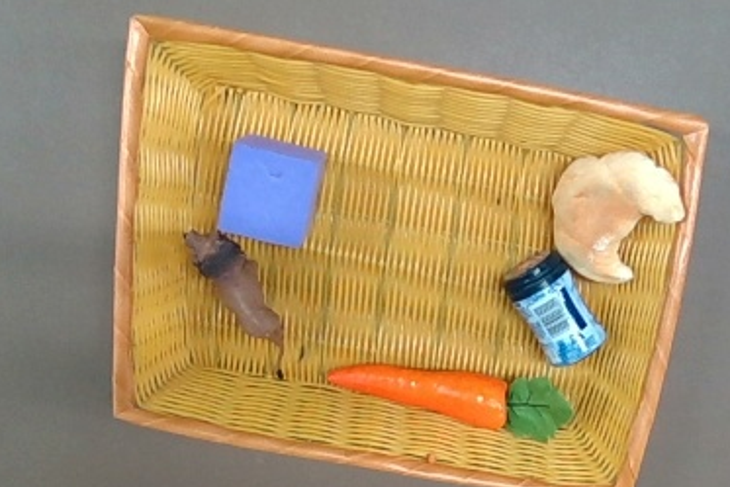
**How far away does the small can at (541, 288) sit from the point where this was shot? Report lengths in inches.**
That's 21.4 in.

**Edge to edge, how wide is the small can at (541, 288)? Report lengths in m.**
0.042 m, roughly.

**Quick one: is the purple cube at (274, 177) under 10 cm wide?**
Yep

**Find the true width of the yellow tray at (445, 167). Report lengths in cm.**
That'd be about 28.0 cm.

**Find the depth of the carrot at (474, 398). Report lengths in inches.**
I'd estimate 22.6 in.

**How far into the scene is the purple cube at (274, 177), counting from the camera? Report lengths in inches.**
Somewhere near 20.0 in.

